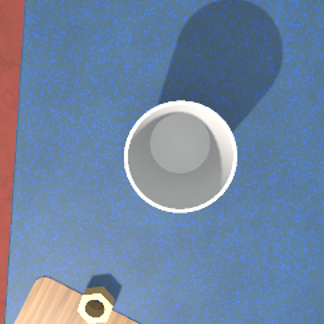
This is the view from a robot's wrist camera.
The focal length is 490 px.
Operator: the depth at the cup seen at (180, 156) (millimeters)? Just the number.
Robot: 466
Operator: At what distance from the camera does the spot at (224, 133) appear (millimeters)? Just the number.
Robot: 396
Operator: So how far away from us is the nut seen at (96, 313) in this picture (millimeters)? Just the number.
Robot: 493
Operator: Depth of the spot at (20, 302) from the viewer (millimeters)? Just the number.
Robot: 504
Operator: What's the camera's distance to the spot at (276, 32) (millimeters)? Just the number.
Robot: 447
